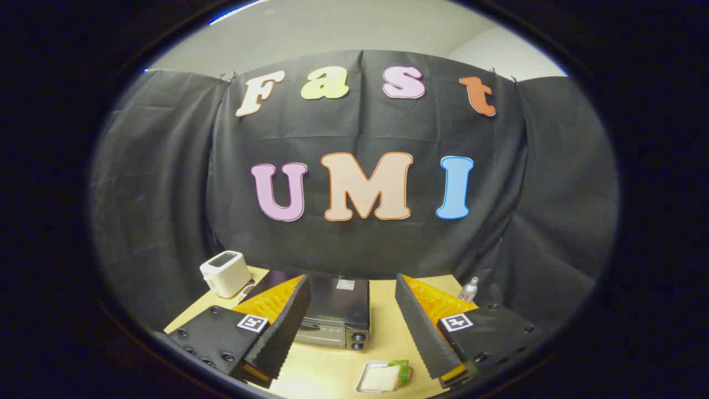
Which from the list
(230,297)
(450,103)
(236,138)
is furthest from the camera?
(236,138)

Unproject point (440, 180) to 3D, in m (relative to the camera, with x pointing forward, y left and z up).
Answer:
(0.712, -0.347, 0.127)

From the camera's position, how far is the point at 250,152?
761 mm

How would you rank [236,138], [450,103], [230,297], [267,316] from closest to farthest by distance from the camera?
1. [267,316]
2. [230,297]
3. [450,103]
4. [236,138]

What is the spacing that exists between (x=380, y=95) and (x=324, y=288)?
34.45 inches

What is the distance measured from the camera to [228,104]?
71.2 centimetres

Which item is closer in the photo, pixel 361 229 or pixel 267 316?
pixel 267 316

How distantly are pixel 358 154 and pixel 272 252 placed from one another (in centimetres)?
70.5

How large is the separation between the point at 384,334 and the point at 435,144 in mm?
856

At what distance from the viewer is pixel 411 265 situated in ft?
2.638

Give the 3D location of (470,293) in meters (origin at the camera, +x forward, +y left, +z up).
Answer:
(0.463, -0.378, -0.337)

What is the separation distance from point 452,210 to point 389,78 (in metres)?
0.758

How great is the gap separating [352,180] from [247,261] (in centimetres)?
82.4

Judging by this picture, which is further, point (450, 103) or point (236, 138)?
point (236, 138)

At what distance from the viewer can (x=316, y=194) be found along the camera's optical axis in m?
0.764

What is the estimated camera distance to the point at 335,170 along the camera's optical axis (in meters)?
0.718

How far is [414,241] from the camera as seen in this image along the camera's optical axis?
77.9 cm

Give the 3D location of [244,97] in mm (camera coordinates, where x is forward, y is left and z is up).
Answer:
(699, 664, 725)

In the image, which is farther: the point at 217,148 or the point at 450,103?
the point at 217,148

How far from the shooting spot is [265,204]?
0.806 meters

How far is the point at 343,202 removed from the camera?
74.9cm

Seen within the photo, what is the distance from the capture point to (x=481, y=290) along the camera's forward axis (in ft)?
2.632

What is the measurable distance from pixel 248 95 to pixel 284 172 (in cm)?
63.3
